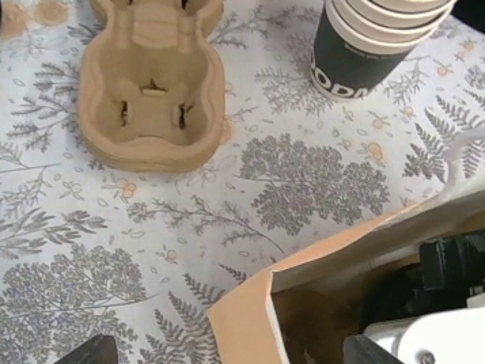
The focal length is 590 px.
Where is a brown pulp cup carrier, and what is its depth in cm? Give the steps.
Pixel: (152, 114)
Edge pixels: (84, 53), (216, 53)
Span in the image = 216 - 84 = 132 px
Actual span ≈ 9.7 cm
Distance = focal length × actual span / span in the image = 590 × 9.7 / 132 = 43.4 cm
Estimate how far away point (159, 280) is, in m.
0.467
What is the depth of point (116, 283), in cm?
46.2
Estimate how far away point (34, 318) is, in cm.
44.8
